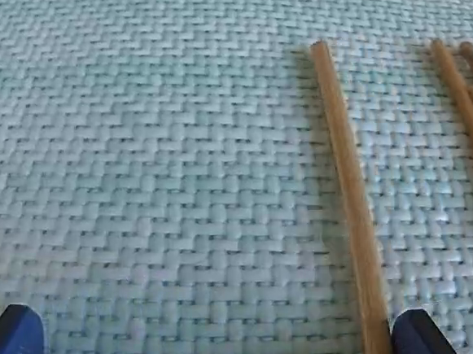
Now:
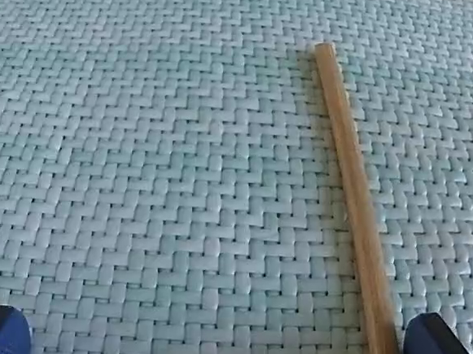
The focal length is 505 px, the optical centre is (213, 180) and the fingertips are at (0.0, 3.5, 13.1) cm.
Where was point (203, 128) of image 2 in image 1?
[163, 132]
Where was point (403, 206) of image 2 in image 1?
[370, 204]
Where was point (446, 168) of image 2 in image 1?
[415, 166]
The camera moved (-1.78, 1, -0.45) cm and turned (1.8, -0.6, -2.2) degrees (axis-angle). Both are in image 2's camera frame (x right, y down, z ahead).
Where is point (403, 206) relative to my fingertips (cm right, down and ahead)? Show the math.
In image 1: (370, 204)
Lens distortion: too large to triangulate
Depth by eye ≈ 14.0 cm
Right of the camera ≈ 5.5 cm
Down from the camera ≈ 0.8 cm
Offset = (right, down, depth) - fingertips = (5.5, 0.8, 14.0) - (0.0, 3.5, 13.1) = (5.5, -2.7, 0.9) cm
Would closing now pinch that exact spot? no
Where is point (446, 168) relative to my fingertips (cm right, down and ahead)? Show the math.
In image 1: (415, 166)
Lens distortion: too large to triangulate
Depth by eye ≈ 14.9 cm
Right of the camera ≈ 7.4 cm
Down from the camera ≈ -0.4 cm
Offset = (right, down, depth) - fingertips = (7.4, -0.4, 14.9) - (0.0, 3.5, 13.1) = (7.4, -3.9, 1.8) cm
Would closing now pinch that exact spot? no
